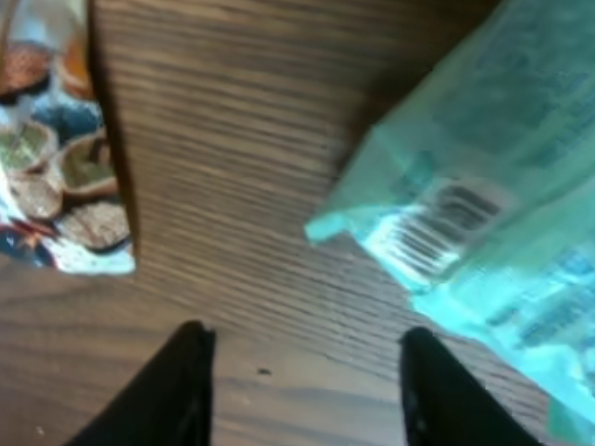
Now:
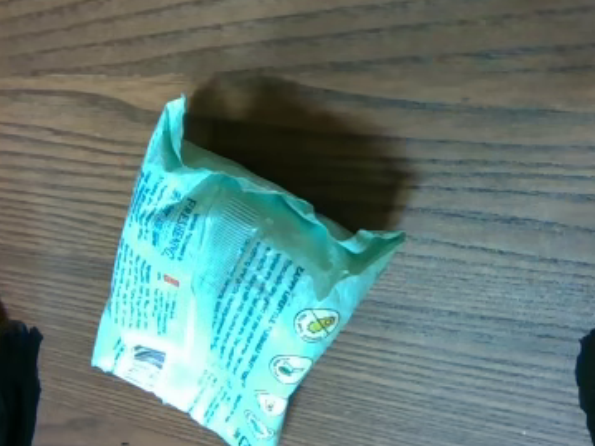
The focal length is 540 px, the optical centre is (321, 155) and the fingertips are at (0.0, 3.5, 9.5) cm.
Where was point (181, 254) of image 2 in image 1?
out of view
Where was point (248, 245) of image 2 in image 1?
out of view
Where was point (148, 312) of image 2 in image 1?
[548, 108]
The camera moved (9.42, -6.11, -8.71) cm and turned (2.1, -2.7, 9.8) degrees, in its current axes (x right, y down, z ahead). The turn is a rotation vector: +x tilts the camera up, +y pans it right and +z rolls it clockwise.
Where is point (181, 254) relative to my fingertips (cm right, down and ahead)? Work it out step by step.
Match in image 1: out of view, so can't triangulate
Estimated depth ≈ 14.7 cm
Right of the camera = (x - centre x) * depth / focal length = (181 - 321) * 14.7 / 540 = -3.8 cm
Down from the camera = (y - centre y) * depth / focal length = (254 - 155) * 14.7 / 540 = 2.7 cm
Offset = (right, down, depth) - fingertips = (-3.8, 2.7, 14.7) - (0.0, 3.5, 9.5) = (-3.8, -0.8, 5.2) cm
Between the fingers? no
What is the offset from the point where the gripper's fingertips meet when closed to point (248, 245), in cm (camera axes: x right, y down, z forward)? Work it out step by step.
Match in image 1: out of view, so can't triangulate
Estimated depth ≈ 13.9 cm
Right of the camera = (x - centre x) * depth / focal length = (248 - 321) * 13.9 / 540 = -1.9 cm
Down from the camera = (y - centre y) * depth / focal length = (245 - 155) * 13.9 / 540 = 2.3 cm
Offset = (right, down, depth) - fingertips = (-1.9, 2.3, 13.9) - (0.0, 3.5, 9.5) = (-1.9, -1.2, 4.4) cm
Between the fingers? no
